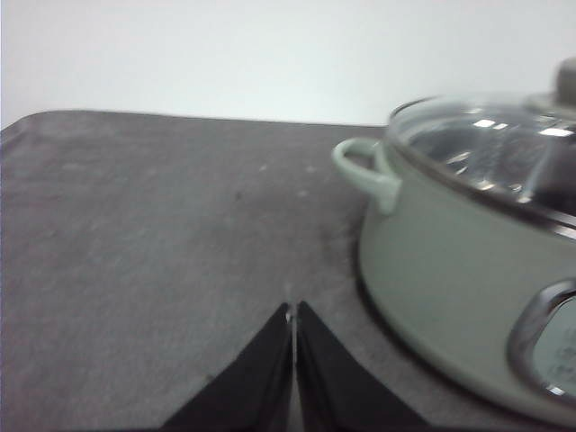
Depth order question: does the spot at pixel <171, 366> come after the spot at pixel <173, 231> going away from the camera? No.
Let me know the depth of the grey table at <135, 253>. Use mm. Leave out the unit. 375
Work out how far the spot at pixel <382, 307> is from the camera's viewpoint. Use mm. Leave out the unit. 289
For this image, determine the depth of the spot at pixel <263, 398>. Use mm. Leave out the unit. 76
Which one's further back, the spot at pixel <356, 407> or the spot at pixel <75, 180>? spot at pixel <75, 180>
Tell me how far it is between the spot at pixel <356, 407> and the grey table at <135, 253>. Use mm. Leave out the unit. 341
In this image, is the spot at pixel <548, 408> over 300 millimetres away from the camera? No.
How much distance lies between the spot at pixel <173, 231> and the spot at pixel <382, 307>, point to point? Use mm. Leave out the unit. 226
